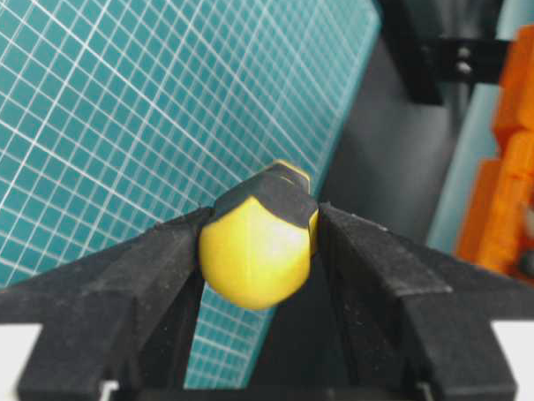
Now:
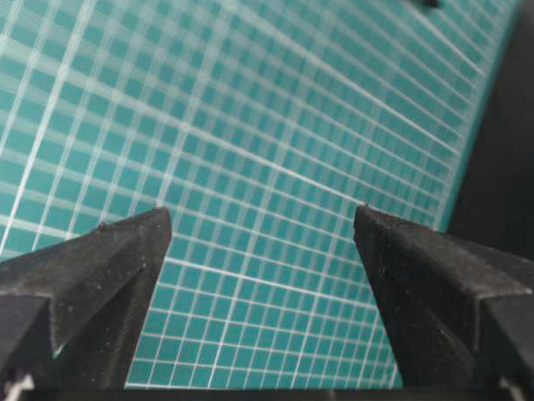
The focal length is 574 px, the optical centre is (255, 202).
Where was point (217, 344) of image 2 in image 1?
hidden
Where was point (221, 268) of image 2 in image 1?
hidden
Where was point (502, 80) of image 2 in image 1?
[332, 179]
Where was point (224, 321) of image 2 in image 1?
hidden
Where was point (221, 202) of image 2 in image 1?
hidden
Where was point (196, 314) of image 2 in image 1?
hidden
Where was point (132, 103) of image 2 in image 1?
[82, 169]
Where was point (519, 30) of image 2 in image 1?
[348, 144]
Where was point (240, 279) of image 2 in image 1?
hidden
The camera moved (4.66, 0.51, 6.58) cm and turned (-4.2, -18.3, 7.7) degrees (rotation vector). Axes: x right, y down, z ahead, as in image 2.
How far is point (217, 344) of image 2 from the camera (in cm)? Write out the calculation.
In image 1: hidden, so can't triangulate
Depth ≈ 24.1 cm
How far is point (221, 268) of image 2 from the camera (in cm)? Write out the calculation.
In image 1: hidden, so can't triangulate
Depth ≈ 23.5 cm
